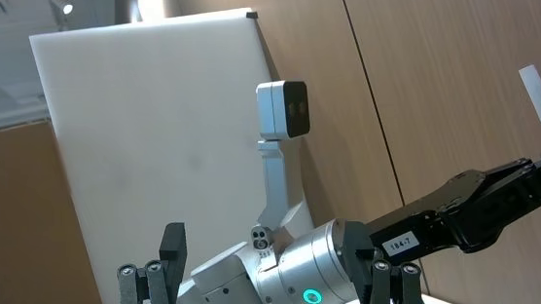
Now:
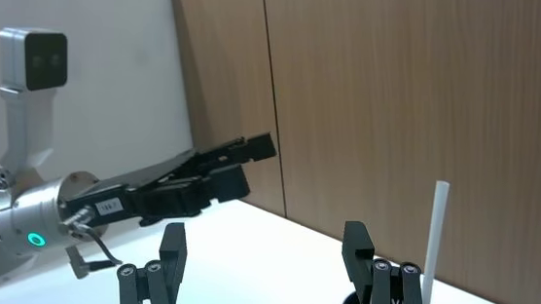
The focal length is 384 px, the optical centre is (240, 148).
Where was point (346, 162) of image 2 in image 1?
hidden
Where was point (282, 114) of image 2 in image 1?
[404, 180]
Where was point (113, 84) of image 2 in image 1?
[228, 170]
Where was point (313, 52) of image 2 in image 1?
[428, 111]
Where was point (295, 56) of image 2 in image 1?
[408, 118]
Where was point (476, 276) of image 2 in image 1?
out of view
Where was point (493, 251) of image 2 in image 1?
out of view
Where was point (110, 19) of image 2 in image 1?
[220, 111]
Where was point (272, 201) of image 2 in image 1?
hidden
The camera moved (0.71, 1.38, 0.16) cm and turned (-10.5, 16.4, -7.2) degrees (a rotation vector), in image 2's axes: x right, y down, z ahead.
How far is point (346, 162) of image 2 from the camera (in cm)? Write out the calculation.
Same point in image 1: hidden, so can't triangulate
Depth ≈ 59.5 cm
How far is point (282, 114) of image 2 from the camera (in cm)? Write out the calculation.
Same point in image 1: (404, 180)
Lens distortion: small
With the camera's turn undone = (404, 180) rotated by (10.5, -16.4, 7.2) degrees = (285, 122)
Parallax in y = 122 − 114 = 8 px, too small to triangulate
Depth ≈ 69.6 cm
